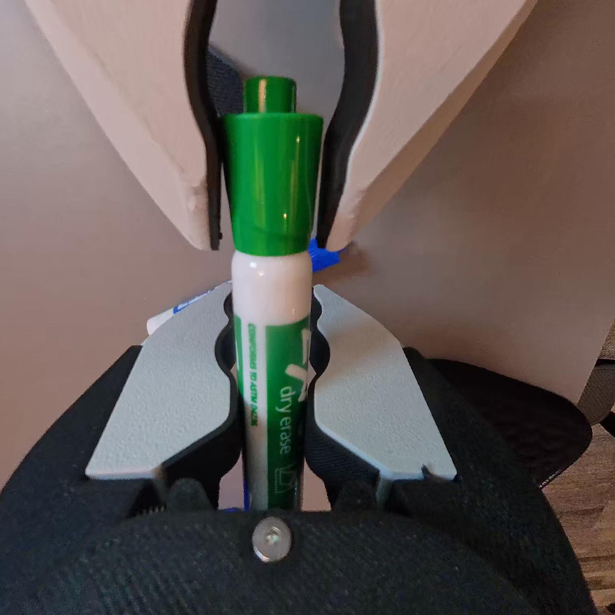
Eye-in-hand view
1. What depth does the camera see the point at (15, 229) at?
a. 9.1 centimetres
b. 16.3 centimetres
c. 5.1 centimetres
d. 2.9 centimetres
b. 16.3 centimetres
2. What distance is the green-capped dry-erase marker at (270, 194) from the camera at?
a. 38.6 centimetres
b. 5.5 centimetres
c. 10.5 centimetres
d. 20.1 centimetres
b. 5.5 centimetres
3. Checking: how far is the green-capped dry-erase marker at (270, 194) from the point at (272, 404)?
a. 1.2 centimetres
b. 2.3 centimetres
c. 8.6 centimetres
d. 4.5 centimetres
d. 4.5 centimetres
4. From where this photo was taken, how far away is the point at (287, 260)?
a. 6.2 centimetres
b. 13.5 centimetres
a. 6.2 centimetres
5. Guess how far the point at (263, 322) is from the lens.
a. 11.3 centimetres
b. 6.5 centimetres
b. 6.5 centimetres
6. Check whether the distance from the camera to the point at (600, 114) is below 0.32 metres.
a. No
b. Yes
b. Yes
